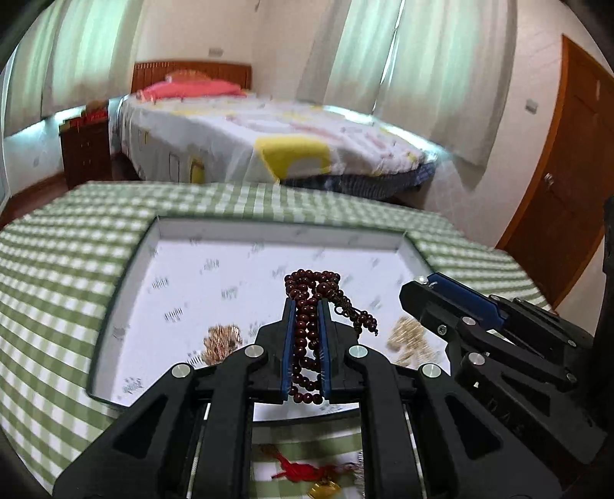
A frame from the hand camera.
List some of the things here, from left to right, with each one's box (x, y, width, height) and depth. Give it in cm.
- white rectangular tray: [87, 218, 344, 203]; 21.4 cm
- bed: [116, 61, 321, 138]; 43.7 cm
- red pillow: [137, 80, 109, 22]; 128.6 cm
- brown bead bracelet: [284, 269, 94, 136]; 13.3 cm

